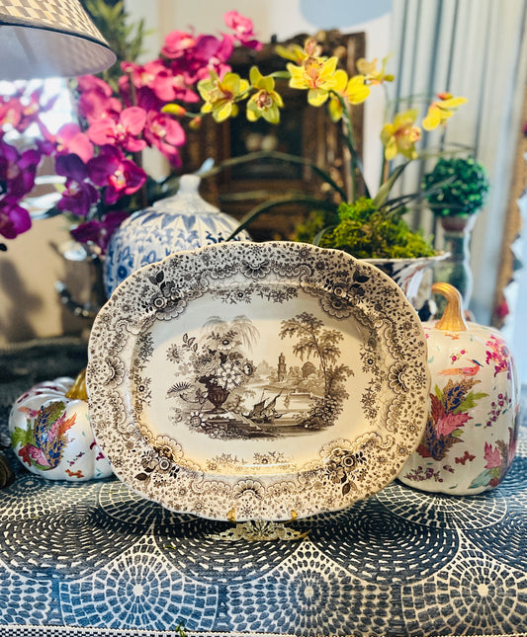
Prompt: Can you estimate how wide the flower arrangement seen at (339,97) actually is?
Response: 38.0 cm.

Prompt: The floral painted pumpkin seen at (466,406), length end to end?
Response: 26.2 cm.

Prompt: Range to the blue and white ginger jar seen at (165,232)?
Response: 97.9 cm.

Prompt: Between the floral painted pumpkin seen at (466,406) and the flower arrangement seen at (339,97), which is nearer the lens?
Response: The floral painted pumpkin.

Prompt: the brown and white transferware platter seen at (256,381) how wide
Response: 42.4 cm.

